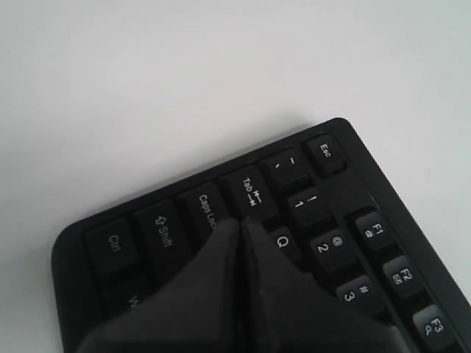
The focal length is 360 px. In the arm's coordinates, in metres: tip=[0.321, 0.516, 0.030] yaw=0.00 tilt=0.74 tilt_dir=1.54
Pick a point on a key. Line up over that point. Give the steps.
Key: pixel (110, 243)
Spot straight below the gripper: (234, 273)
Gap right in the picture ≈ -0.048 m
Gap up in the picture ≈ 0.009 m
Picture right, in the arm's axes = (cos(yaw), sin(yaw)) = (cos(0.00), sin(0.00)) = (1.000, 0.000)
Picture up, in the arm's axes = (-sin(yaw), cos(yaw)) = (0.000, 1.000)
Move = gap right × picture right + gap up × picture up = -0.048 × (1.000, 0.000) + 0.009 × (0.000, 1.000) = (-0.048, 0.009) m
Target = tip + move = (0.321, 0.516) + (-0.048, 0.009) = (0.273, 0.525) m
Length of the move = √((-0.048)² + 0.009²) = 0.049 m
Already lined up (within 0.02 m)? 0.049 ≥ 0.02, so no
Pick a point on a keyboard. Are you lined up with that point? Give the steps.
Keyboard: pixel (331, 211)
Spot straight below the gripper: (234, 273)
Gap right in the picture ≈ 0.039 m
Gap up in the picture ≈ 0.024 m
Picture right, in the arm's axes = (cos(yaw), sin(yaw)) = (cos(0.00), sin(0.00)) = (1.000, 0.000)
Picture up, in the arm's axes = (-sin(yaw), cos(yaw)) = (0.000, 1.000)
Move = gap right × picture right + gap up × picture up = 0.039 × (1.000, 0.000) + 0.024 × (0.000, 1.000) = (0.039, 0.024) m
Target = tip + move = (0.321, 0.516) + (0.039, 0.024) = (0.360, 0.540) m
Length of the move = √(0.039² + 0.024²) = 0.046 m
Lined up (within 0.02 m)? 0.046 ≥ 0.02, so no
